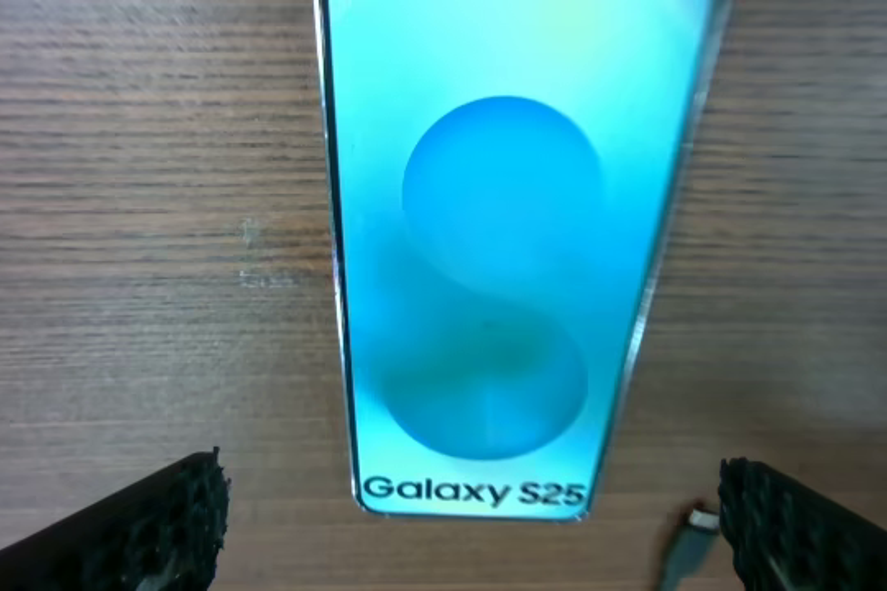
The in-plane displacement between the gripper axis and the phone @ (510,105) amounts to 0.006 meters to the right and 0.060 meters up.
